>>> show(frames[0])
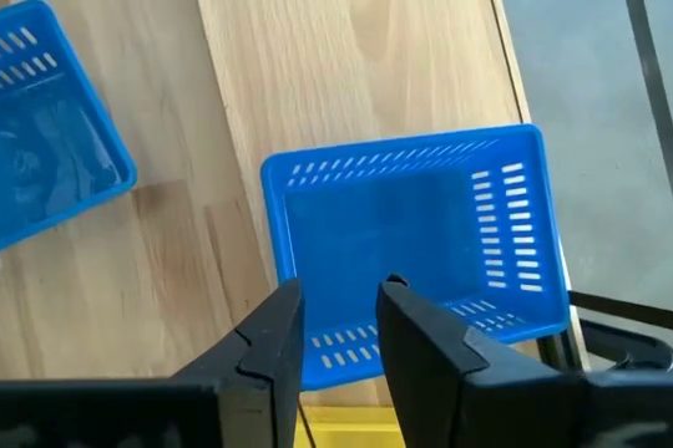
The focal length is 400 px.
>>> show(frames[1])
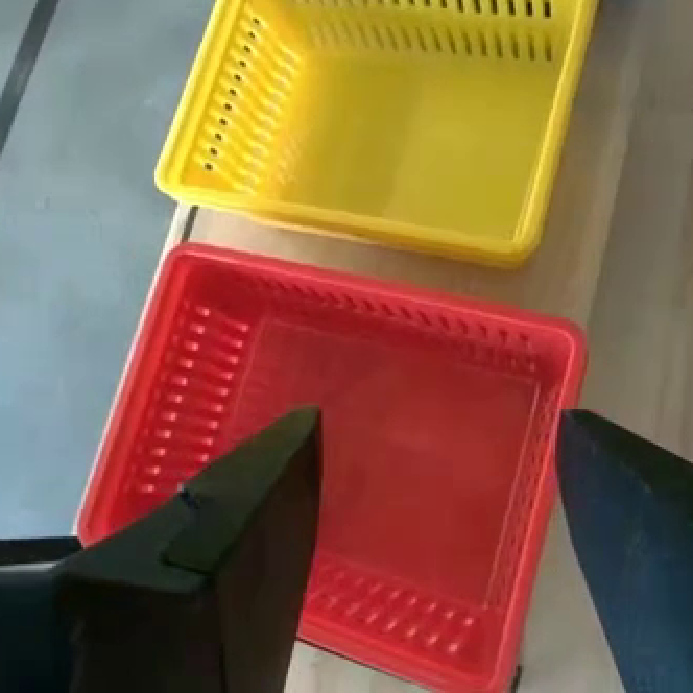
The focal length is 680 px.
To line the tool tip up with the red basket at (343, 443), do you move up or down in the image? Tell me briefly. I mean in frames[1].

Down, as the camera sees it.

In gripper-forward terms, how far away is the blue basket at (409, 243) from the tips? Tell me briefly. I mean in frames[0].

5.9 inches along the approach axis.

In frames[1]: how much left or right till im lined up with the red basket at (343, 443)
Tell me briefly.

Something like 1.3 inches left.

